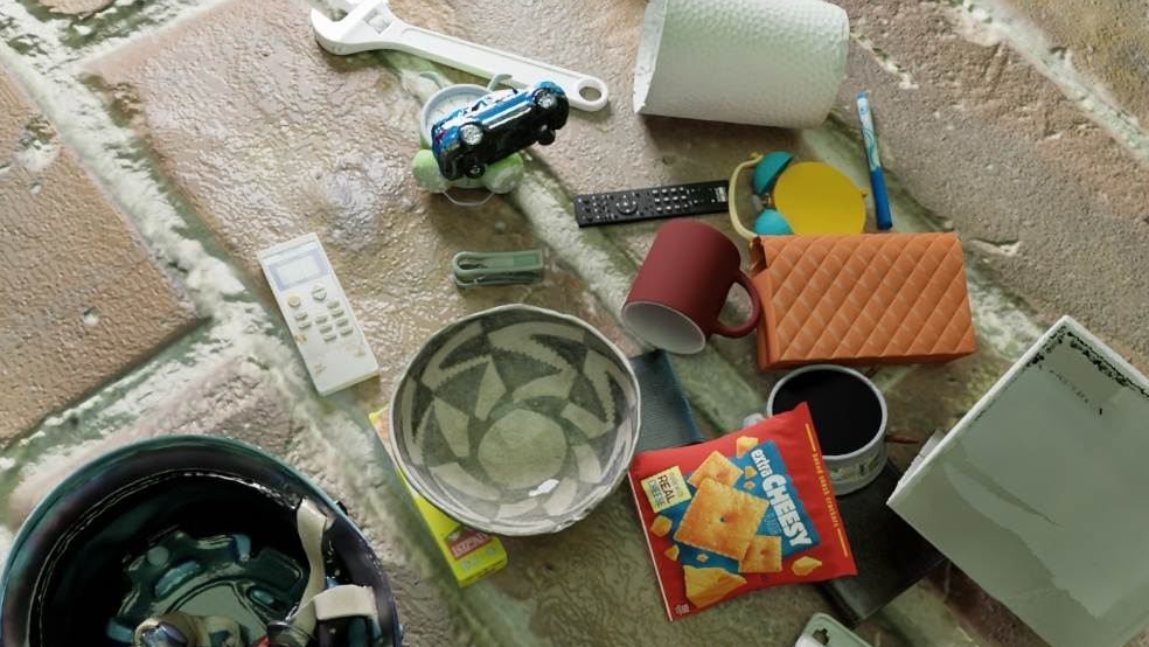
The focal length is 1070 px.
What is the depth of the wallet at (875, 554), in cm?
83.3
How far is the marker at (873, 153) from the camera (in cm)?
97.3
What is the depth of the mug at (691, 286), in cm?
86.3
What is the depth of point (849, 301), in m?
0.853
